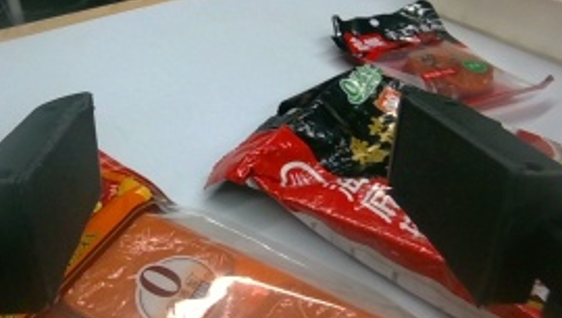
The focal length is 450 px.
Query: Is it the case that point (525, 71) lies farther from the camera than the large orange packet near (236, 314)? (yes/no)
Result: Yes
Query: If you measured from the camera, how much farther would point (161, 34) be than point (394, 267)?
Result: 19.3 centimeters
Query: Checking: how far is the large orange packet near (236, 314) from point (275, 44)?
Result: 27.9 centimeters
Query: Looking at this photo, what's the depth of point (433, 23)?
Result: 42.5 centimeters
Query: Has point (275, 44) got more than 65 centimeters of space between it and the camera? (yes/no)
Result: No
